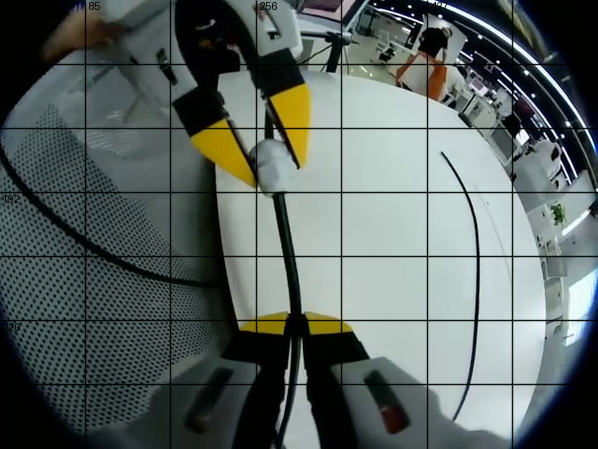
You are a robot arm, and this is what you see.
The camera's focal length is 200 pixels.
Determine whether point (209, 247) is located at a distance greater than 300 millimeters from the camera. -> no
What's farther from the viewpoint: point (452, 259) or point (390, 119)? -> Point (390, 119) is further.
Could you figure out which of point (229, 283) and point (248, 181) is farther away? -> It would be point (229, 283).
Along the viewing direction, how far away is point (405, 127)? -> Somewhere near 373 millimeters.
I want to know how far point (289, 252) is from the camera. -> That's 113 millimeters.
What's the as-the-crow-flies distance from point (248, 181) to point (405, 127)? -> Around 432 millimeters.
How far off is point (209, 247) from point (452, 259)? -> About 340 millimeters, straight-line.
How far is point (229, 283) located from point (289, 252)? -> Just about 98 millimeters.
